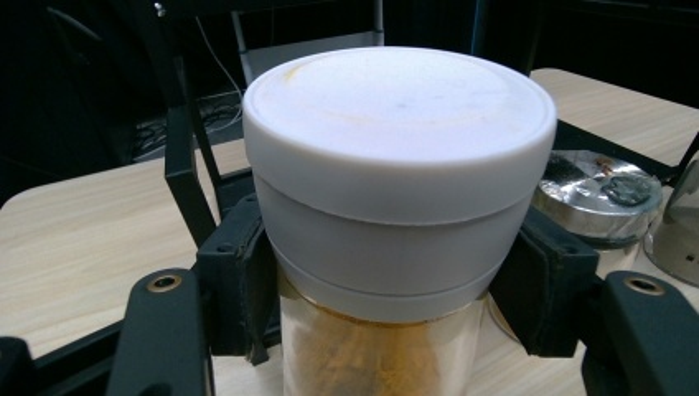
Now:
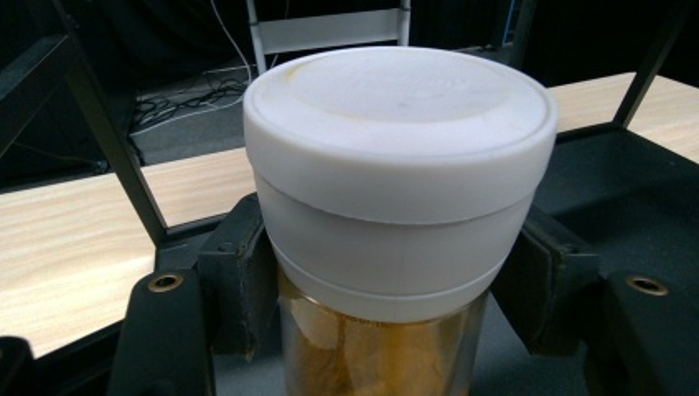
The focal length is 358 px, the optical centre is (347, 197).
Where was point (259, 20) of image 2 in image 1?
[248, 48]
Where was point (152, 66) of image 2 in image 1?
[150, 96]
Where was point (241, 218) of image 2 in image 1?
on the gripper
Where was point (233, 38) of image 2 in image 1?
[223, 66]
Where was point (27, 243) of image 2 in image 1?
[127, 195]
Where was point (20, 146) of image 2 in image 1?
[38, 172]
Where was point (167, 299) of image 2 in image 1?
on the gripper
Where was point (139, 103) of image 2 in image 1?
[139, 130]
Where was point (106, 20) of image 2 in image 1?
[107, 57]
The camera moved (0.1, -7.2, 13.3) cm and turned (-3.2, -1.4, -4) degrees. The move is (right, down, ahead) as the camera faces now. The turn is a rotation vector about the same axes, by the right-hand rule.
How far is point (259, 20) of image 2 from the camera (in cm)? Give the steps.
Same point in image 1: (248, 48)
Lens distortion: small
With the camera's turn undone = (248, 48) rotated by (3.2, 1.4, 4) degrees = (266, 19)
Shift in x = 266 - 259 = 7 px, too small to triangulate
Depth ~ 169.1 cm
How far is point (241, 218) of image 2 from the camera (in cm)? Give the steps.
Same point in image 1: it moves with the camera, so can't triangulate
Depth ~ 8.5 cm
